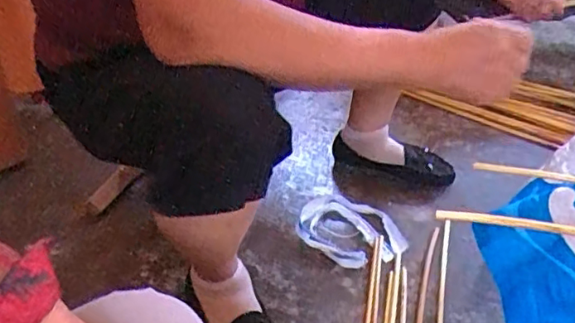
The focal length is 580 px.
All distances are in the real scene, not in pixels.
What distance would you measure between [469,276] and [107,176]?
1.942 feet

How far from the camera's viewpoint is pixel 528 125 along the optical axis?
123.6cm

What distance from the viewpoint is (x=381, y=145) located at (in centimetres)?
109.9

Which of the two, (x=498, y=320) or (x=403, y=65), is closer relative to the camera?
(x=403, y=65)

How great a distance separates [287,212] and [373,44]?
510 millimetres

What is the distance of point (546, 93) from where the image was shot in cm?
129.8

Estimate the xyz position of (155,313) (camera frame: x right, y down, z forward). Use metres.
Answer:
(-0.086, 0.099, 0.375)

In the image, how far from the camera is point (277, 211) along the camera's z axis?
1.045 m

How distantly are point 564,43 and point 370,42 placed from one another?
1126 millimetres

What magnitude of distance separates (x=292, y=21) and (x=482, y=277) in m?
0.595

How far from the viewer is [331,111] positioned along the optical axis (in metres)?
1.262

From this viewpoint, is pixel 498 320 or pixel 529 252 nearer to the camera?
pixel 529 252

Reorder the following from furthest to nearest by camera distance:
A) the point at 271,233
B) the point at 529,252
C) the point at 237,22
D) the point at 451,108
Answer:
the point at 451,108 > the point at 271,233 > the point at 529,252 > the point at 237,22

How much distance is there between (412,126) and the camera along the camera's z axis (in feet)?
4.371

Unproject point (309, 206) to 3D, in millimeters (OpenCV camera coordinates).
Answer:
(41, 84, 1071)

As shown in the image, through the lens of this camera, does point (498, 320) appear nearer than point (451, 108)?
Yes

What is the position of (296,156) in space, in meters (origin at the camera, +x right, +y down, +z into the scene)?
(0.018, -0.011, 1.172)

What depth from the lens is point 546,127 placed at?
3.981 feet

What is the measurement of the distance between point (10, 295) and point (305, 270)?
2.246 ft

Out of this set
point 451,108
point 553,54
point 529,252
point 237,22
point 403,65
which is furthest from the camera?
point 553,54

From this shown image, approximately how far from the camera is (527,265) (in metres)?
0.725

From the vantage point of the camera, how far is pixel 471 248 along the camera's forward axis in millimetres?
962

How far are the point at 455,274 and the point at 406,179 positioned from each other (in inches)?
8.60
